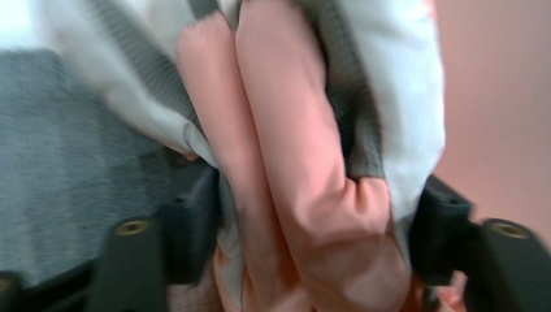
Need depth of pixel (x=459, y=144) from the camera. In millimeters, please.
259
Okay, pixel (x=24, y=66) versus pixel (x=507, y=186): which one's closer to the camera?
pixel (x=24, y=66)
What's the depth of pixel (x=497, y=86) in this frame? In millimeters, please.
316
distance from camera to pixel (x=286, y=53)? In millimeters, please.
70
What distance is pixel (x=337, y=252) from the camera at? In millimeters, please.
74
